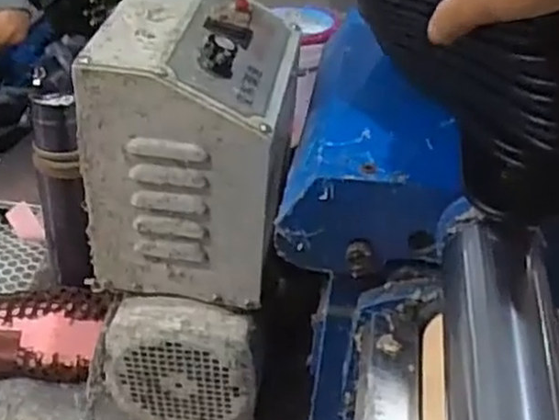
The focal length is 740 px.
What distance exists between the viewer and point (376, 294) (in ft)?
1.567

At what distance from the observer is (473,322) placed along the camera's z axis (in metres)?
0.370

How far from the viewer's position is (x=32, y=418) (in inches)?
27.24

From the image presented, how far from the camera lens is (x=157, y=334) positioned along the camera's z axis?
58.6 centimetres

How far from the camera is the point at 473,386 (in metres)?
0.337

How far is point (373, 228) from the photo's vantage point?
0.459 metres

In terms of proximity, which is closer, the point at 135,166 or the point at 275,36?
the point at 135,166

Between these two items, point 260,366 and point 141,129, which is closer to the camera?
point 141,129

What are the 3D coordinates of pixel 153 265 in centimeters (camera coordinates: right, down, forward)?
(-10.1, 4.4, 58.6)

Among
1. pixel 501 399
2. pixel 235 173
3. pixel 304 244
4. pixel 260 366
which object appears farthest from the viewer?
pixel 260 366

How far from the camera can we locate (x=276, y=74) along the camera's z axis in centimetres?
56.9

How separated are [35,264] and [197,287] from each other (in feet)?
1.260

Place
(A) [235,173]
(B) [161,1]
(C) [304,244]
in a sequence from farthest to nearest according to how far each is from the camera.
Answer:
(B) [161,1]
(A) [235,173]
(C) [304,244]

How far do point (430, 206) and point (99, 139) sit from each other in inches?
9.23

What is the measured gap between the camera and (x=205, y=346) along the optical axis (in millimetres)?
589

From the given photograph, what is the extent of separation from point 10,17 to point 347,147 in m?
0.795

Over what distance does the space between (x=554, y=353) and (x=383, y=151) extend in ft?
0.540

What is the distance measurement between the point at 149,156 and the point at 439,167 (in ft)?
0.658

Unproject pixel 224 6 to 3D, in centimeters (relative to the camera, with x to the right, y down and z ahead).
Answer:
(-4.4, -16.1, 58.8)

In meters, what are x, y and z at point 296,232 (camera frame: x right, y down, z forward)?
(0.010, 0.014, 0.470)

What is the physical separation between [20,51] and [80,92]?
79.2 cm

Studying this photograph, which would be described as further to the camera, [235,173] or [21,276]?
[21,276]

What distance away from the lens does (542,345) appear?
35.5 centimetres
